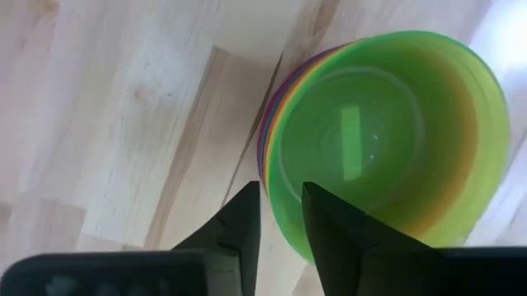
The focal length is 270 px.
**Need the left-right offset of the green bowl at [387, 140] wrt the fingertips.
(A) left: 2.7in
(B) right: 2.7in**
B

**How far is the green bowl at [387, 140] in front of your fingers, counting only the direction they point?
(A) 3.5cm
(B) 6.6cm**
B

